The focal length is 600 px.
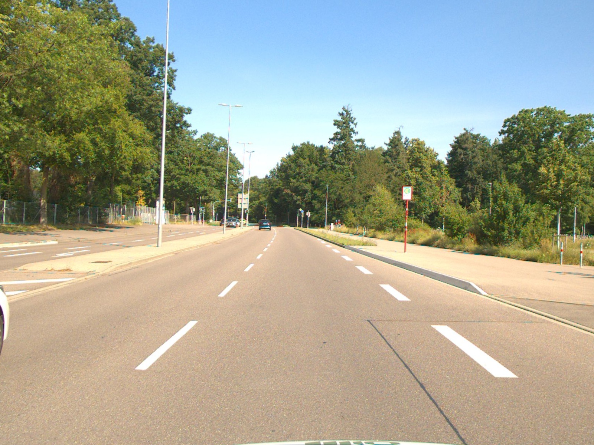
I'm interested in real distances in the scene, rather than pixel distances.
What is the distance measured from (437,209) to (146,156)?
24795mm

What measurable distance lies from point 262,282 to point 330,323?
616 centimetres

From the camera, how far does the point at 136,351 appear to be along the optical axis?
709 cm

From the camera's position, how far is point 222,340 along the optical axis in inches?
306

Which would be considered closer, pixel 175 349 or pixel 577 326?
pixel 175 349

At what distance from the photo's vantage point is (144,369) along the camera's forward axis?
616 cm

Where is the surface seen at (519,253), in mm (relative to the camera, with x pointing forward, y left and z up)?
(28916, -10907, -1468)

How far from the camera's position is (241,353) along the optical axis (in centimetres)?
707

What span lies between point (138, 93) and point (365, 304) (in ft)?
161

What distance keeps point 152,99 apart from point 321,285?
50.3 meters

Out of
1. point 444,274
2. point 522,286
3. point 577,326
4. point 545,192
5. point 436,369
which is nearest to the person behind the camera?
point 436,369

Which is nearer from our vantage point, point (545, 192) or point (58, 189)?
point (545, 192)

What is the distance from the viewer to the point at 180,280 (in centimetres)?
1552

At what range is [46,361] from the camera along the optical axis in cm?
663

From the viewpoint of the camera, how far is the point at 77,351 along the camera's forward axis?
710cm

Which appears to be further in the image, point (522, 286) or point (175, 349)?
point (522, 286)

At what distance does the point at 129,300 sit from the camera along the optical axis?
1146cm

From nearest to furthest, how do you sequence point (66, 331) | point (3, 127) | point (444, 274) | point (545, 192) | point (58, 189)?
1. point (66, 331)
2. point (444, 274)
3. point (545, 192)
4. point (3, 127)
5. point (58, 189)

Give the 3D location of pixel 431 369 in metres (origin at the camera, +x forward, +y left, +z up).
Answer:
(6.32, -1.43, -1.49)

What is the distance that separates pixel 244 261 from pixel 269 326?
13.5 metres

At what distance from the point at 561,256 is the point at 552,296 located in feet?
46.4

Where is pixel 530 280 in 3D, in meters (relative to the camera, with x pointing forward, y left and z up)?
(15.84, -6.26, -1.47)

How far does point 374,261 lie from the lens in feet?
78.3
